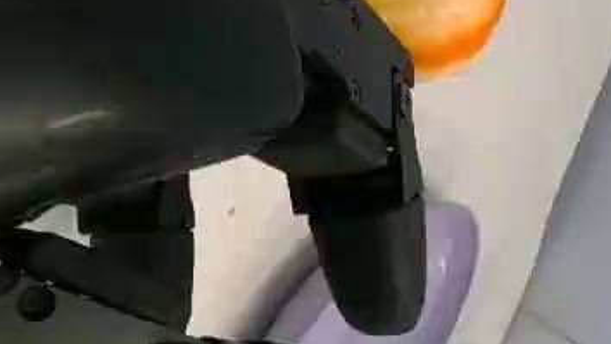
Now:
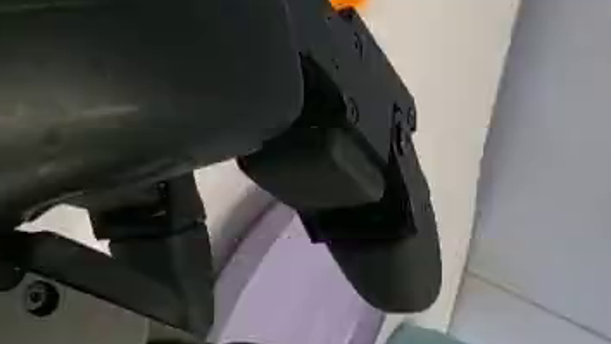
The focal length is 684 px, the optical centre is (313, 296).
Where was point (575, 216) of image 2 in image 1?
out of view
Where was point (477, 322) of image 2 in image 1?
out of view
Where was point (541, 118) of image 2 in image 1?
out of view
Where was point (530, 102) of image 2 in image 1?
out of view
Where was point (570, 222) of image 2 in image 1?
out of view
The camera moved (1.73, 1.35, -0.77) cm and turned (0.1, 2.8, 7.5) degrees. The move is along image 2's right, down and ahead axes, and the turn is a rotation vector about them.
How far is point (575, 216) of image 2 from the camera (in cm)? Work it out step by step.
In image 1: out of view, so can't triangulate
Depth ≈ 56.5 cm
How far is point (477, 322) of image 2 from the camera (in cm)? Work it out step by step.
In image 1: out of view, so can't triangulate
Depth ≈ 68.3 cm
